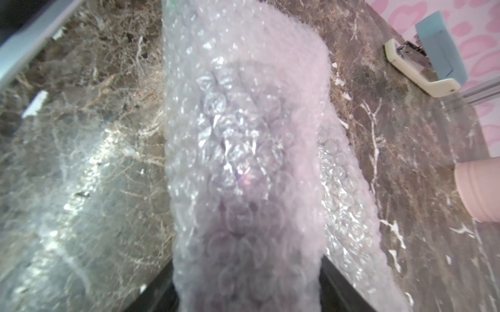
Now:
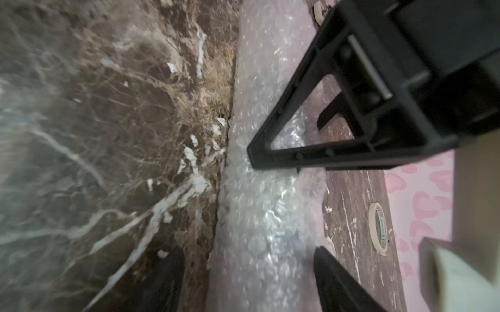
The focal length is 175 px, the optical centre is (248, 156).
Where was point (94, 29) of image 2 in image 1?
[124, 121]
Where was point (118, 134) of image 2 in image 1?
[120, 230]
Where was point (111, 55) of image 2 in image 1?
[134, 143]
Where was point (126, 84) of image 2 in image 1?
[142, 172]
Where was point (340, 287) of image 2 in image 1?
on the gripper
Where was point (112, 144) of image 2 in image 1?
[111, 242]
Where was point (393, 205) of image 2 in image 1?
out of view
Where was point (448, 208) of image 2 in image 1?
out of view
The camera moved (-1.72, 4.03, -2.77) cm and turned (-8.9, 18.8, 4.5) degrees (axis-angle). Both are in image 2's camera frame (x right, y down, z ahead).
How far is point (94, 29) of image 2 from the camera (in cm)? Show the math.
In image 1: (124, 121)
Lens distortion: small, but non-square pixels can throw off triangulation
Estimated depth ≈ 9.7 cm
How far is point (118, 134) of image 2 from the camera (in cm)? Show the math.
In image 1: (120, 230)
Lens distortion: small
Corrected for the turn = (120, 230) rotated by (8.9, -18.8, -4.5) degrees = (23, 236)
Parallax in y = 236 − 134 = 102 px
Pixels from centre = 236 − 156 = 80 px
Depth = (focal length × move down − pixels from centre × move ahead) ÷ parallax = (175 × 4.03 − 80 × (-2.77)) ÷ 102 = (705.25 − (-221.6)) ÷ 102 = 926.85 ÷ 102 = 9.1 cm
